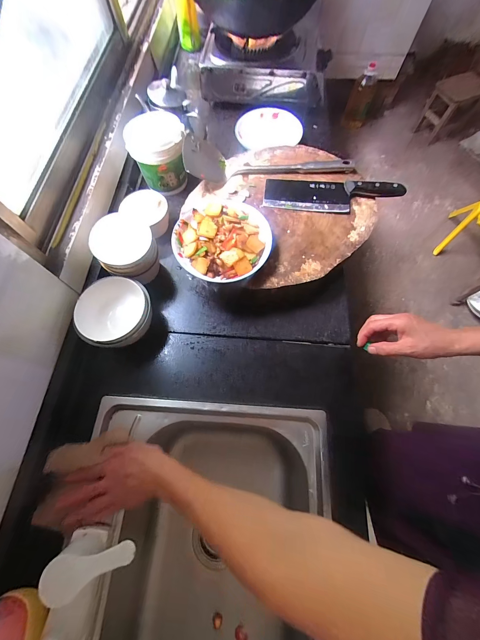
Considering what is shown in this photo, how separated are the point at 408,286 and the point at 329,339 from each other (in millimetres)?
1079

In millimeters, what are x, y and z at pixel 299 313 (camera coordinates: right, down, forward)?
(127, -13, 545)

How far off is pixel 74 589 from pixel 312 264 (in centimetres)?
58.3

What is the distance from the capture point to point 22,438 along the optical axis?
0.382 m

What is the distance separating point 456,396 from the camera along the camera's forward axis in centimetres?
114.9

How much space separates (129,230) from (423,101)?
2331mm

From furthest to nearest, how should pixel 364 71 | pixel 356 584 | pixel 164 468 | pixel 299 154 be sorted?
pixel 364 71
pixel 299 154
pixel 164 468
pixel 356 584

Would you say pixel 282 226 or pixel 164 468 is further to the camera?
pixel 282 226

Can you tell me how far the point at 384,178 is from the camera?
1.662 meters

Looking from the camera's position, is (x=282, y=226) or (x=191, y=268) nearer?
(x=191, y=268)

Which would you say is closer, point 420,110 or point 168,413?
point 168,413

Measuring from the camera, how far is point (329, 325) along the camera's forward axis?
538 millimetres

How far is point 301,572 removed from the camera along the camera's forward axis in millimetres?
218

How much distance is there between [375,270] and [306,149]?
0.944 metres

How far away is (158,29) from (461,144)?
1.951 metres

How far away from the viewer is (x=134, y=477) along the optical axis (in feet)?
1.270

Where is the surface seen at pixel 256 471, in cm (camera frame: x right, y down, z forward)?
(3.8, 34.5, 58.1)

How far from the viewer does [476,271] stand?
4.110ft

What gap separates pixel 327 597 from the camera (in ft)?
0.649

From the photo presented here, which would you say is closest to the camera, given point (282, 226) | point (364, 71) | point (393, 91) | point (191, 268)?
point (191, 268)

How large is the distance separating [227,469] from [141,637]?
31.9cm

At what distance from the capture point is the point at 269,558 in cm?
24.0

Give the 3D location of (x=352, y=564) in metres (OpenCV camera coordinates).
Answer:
(0.090, 0.195, 0.204)
